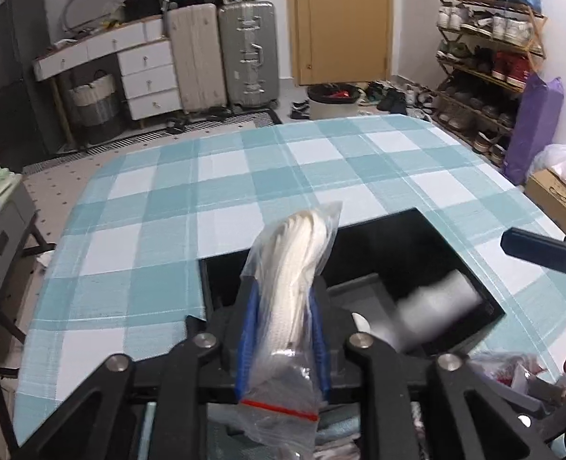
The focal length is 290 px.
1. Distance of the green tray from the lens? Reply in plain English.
I'd need a view that shows the green tray, and this one doesn't.
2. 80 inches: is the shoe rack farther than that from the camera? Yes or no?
no
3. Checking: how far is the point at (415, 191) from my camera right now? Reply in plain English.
Seen from the camera, the point at (415, 191) lies at a depth of 14.2 inches.
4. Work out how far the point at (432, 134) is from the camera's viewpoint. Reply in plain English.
The camera is separated from the point at (432, 134) by 19.7 inches.
